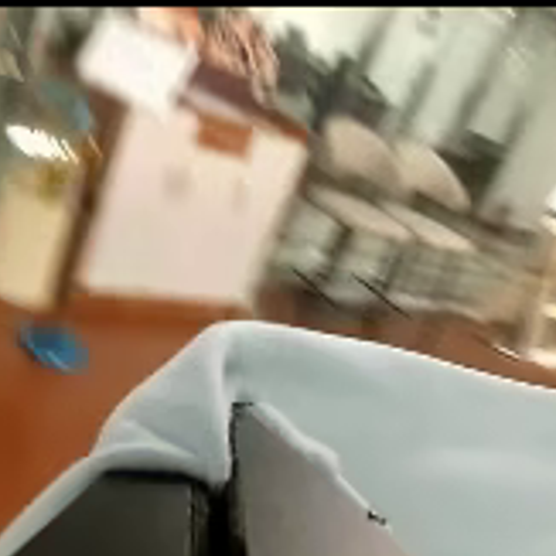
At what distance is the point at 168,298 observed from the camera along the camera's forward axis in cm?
284.2

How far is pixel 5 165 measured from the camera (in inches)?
88.56

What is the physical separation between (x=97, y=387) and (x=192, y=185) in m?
0.761

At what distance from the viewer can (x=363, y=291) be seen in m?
3.553

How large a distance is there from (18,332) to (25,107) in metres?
0.653

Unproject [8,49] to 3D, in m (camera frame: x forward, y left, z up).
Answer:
(2.110, 0.699, 0.595)

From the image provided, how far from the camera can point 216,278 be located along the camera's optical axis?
2.957 m

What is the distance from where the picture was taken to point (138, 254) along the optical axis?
267.6 centimetres

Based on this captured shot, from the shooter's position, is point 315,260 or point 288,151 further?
point 315,260

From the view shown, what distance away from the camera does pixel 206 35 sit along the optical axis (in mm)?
2532

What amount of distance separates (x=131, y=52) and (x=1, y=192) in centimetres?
56.8

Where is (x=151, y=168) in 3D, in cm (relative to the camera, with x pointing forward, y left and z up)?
(254.3, 39.2, 34.0)

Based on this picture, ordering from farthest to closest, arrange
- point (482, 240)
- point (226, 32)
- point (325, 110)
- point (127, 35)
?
point (482, 240) → point (325, 110) → point (226, 32) → point (127, 35)

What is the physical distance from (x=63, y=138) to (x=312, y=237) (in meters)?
1.342

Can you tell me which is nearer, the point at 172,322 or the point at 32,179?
the point at 32,179

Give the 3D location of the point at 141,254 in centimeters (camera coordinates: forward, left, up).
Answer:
(268.3, 44.9, 7.9)

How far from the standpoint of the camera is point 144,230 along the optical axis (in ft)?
8.693

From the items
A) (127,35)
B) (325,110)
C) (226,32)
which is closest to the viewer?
(127,35)

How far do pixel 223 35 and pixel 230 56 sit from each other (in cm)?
7.6

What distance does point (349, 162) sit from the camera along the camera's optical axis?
337.8cm

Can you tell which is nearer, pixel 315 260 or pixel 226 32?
pixel 226 32

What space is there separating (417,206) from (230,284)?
3.639 feet

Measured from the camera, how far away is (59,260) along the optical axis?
2.479 meters
